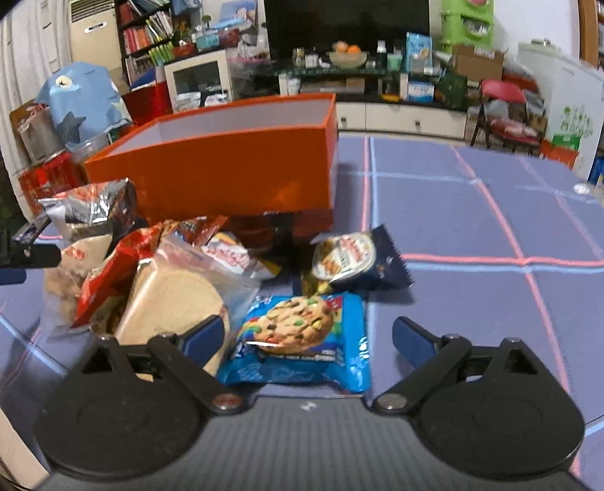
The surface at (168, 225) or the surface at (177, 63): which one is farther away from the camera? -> surface at (177, 63)
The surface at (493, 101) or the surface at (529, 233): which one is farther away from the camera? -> surface at (493, 101)
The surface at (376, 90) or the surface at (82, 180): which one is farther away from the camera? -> surface at (376, 90)
